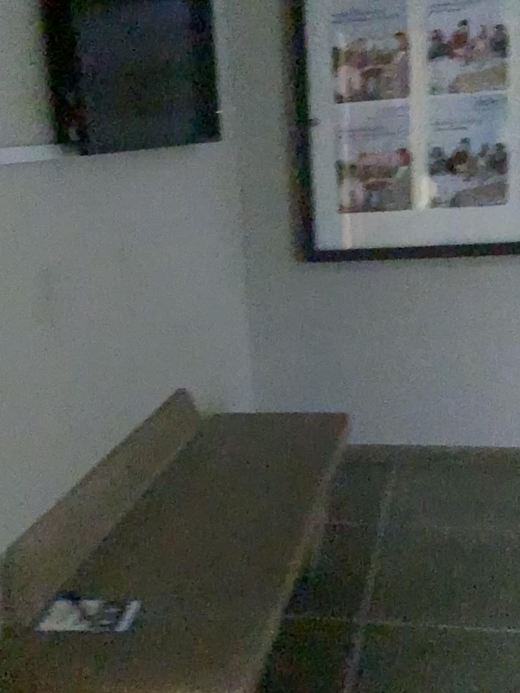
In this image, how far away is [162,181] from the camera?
10.6ft

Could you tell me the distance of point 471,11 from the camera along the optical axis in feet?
12.1

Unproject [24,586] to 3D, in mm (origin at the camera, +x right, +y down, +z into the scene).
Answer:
(-509, 518, 2108)

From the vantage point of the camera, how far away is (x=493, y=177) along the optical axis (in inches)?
150

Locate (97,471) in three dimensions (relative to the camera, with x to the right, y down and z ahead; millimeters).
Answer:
(-439, 338, 2648)

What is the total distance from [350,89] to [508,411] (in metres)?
1.45

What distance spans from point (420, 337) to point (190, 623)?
229 centimetres

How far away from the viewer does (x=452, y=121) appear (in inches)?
150

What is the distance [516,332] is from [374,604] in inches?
57.7

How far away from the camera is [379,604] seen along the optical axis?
2966 millimetres

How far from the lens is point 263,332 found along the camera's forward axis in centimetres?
416

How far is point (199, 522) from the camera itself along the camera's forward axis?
8.19ft

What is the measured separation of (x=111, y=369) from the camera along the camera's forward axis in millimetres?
2807

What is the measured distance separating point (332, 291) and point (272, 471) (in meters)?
1.38

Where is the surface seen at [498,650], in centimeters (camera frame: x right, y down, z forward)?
(65, 83, 268)

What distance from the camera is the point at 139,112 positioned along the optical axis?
9.08ft
